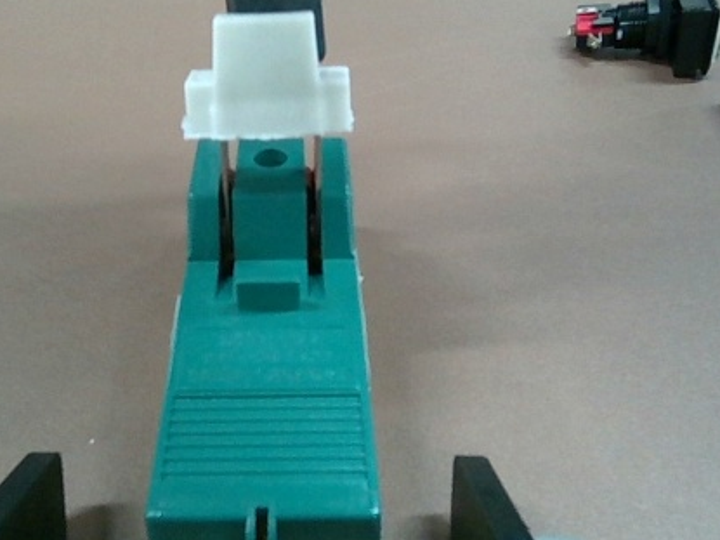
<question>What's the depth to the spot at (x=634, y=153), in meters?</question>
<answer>0.279</answer>
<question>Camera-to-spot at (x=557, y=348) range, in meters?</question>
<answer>0.200</answer>
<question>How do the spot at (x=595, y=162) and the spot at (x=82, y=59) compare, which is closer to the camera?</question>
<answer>spot at (x=595, y=162)</answer>
